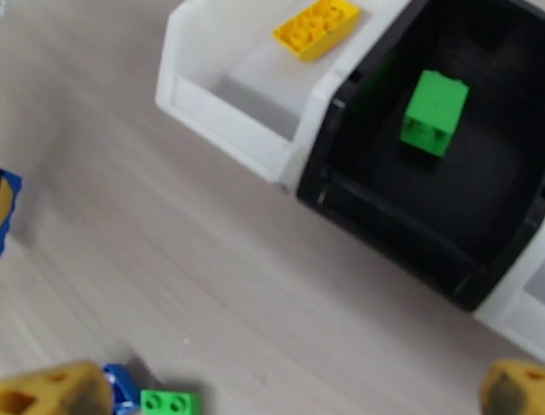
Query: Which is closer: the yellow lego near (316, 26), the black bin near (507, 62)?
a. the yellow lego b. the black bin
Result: b
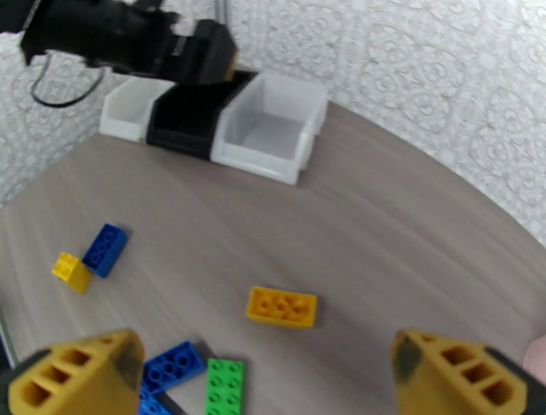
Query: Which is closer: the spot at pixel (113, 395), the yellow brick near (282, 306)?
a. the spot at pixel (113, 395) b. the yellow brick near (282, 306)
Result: a
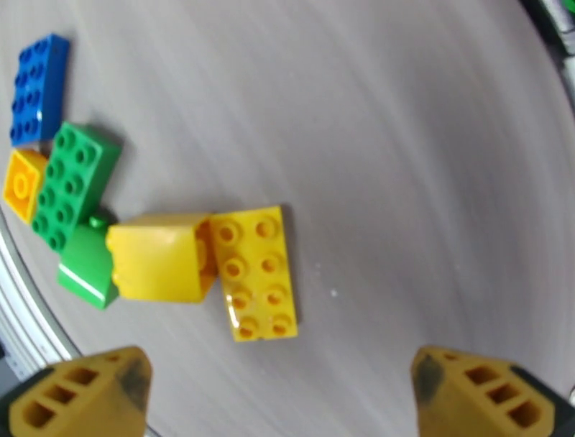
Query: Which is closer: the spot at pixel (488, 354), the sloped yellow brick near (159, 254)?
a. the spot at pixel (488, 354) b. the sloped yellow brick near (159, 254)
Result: b
